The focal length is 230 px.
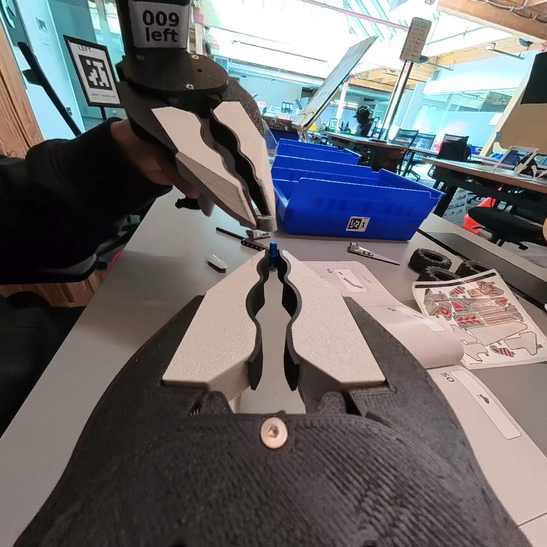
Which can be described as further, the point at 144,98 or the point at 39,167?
the point at 39,167

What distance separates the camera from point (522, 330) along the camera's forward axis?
0.260 meters

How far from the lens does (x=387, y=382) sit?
6.4 centimetres

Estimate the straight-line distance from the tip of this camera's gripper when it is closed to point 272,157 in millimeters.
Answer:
776

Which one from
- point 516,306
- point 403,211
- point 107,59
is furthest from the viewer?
point 107,59

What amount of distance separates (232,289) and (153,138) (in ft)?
0.371

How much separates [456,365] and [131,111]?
33.4cm

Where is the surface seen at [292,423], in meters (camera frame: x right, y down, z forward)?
(0.004, 0.033, 0.051)

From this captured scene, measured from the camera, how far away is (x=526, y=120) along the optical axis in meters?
1.353

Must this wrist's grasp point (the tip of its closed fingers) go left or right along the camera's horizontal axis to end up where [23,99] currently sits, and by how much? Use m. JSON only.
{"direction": "left", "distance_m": 0.595}

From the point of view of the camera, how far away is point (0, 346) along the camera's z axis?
0.197 meters

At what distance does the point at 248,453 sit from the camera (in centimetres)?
4.7

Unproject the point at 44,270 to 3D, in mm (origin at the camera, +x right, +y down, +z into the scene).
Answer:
(-274, -4, 275)

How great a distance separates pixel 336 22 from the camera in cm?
476.7

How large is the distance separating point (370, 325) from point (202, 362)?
0.189 feet

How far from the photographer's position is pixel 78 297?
76.5cm

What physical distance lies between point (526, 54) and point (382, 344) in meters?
8.216

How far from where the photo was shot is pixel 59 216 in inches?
9.04

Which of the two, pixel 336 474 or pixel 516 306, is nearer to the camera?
pixel 336 474

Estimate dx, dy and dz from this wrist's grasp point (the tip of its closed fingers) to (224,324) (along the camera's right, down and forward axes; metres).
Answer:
(-0.017, 0.033, -0.071)

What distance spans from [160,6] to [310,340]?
0.736 feet

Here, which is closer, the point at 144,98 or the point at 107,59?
the point at 144,98

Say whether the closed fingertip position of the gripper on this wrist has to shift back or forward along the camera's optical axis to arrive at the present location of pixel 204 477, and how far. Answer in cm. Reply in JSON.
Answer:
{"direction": "back", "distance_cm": 10.9}

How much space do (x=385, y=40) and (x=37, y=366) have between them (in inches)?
283.33

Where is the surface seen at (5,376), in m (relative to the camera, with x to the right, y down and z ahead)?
(-0.217, 0.083, 0.186)

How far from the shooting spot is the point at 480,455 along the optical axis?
0.158 meters

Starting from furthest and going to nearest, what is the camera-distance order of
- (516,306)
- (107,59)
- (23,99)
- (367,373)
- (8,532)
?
(107,59) → (23,99) → (516,306) → (8,532) → (367,373)
